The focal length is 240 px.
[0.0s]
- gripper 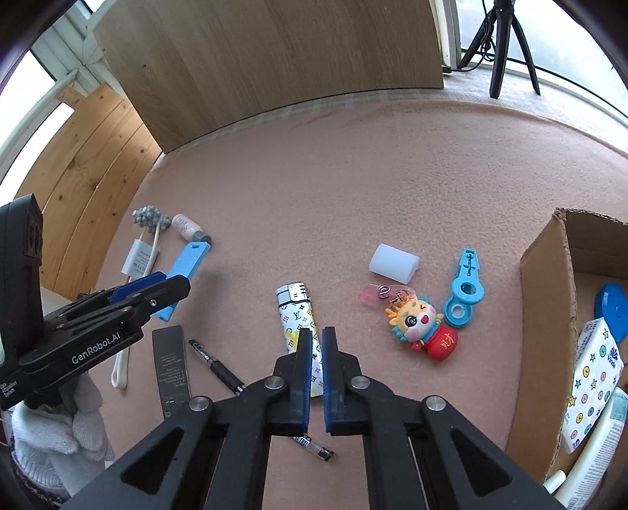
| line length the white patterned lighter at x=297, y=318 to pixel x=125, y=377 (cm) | 24 |
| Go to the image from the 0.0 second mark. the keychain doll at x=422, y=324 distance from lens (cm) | 12 |
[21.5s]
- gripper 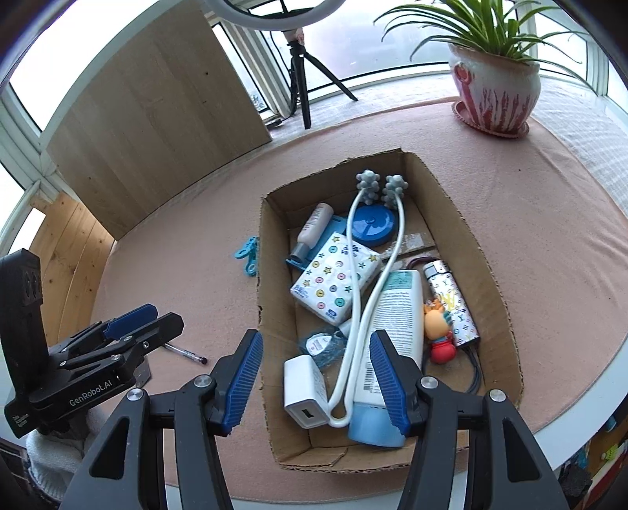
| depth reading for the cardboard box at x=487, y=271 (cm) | 14 |
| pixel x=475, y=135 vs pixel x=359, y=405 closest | pixel x=359, y=405 |
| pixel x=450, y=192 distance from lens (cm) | 24 |
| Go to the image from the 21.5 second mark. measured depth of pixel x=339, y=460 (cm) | 13 |
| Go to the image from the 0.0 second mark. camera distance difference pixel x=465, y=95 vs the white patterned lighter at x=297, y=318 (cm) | 5 |
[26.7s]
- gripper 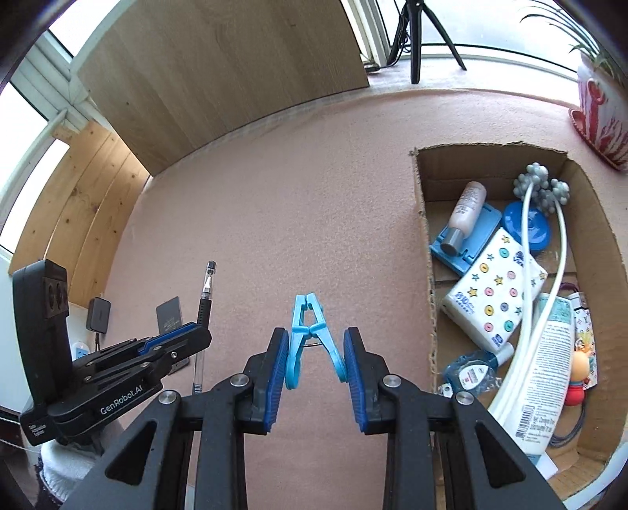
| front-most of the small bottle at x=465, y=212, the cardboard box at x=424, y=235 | cardboard box |
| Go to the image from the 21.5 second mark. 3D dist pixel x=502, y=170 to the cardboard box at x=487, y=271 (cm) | 21 |
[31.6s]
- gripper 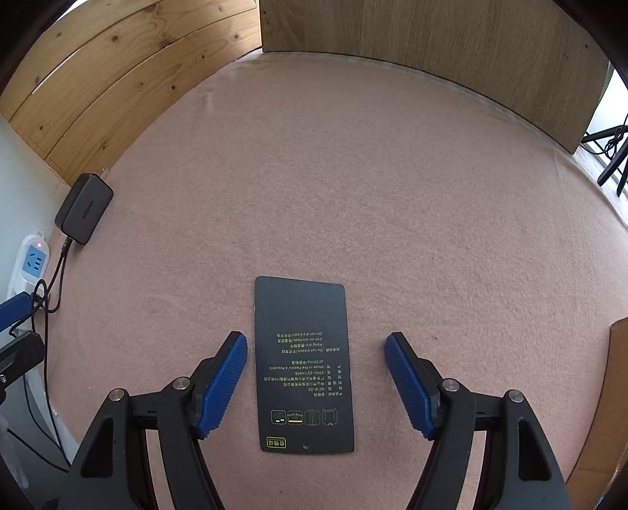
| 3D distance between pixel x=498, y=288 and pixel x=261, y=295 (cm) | 15 |
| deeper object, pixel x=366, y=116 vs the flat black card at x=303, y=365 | pixel x=366, y=116 |
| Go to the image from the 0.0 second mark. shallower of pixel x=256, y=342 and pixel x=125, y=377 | pixel x=256, y=342 |
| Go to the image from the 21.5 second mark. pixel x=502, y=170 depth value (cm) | 23 |
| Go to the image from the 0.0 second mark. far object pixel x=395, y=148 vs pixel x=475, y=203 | pixel x=395, y=148 |
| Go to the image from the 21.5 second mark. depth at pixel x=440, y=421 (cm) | 6 |
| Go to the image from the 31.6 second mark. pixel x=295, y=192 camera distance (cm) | 16 |
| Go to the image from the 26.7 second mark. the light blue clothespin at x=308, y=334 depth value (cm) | 11 |
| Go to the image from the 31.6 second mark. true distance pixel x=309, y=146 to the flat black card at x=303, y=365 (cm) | 15 |
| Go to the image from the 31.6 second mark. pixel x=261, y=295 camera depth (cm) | 13 |
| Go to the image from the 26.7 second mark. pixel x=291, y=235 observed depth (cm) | 24 |
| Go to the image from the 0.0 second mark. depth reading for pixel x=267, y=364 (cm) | 16 |
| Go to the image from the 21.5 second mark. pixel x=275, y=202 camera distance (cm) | 26 |
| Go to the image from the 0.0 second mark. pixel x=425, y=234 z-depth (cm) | 16 |
